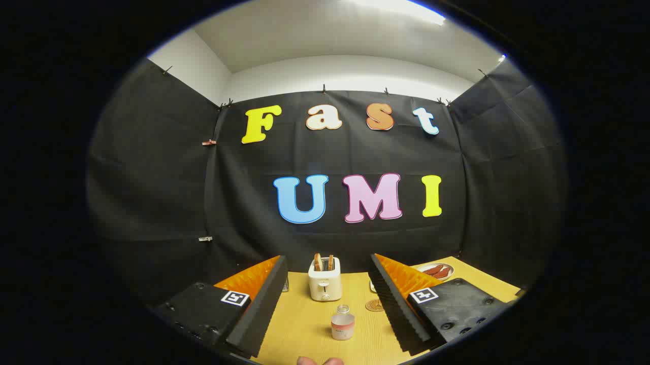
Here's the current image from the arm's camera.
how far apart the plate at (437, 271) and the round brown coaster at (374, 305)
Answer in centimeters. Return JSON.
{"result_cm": 40.0}
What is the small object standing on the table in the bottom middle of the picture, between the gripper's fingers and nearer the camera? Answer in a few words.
A small clear bottle or jar
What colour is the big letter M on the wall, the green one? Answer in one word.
Pink
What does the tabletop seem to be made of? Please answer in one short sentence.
It seems to be made of light-coloured wood.
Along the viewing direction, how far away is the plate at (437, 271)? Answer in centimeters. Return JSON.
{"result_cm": 59.1}
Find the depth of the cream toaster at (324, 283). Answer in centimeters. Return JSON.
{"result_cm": 50.8}
